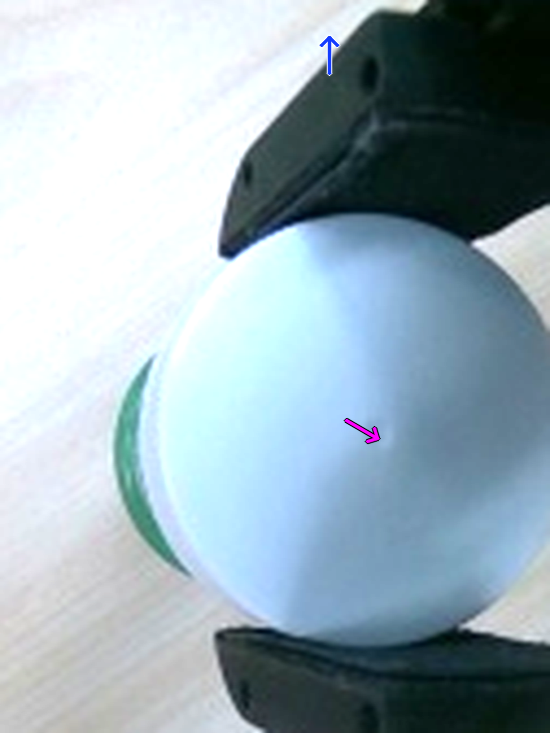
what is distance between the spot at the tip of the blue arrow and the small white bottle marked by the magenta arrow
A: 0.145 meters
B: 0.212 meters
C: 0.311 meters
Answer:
A
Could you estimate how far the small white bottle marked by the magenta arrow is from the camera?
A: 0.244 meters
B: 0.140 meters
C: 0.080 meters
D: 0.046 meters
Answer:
C
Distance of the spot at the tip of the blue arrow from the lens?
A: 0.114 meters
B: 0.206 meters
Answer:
B
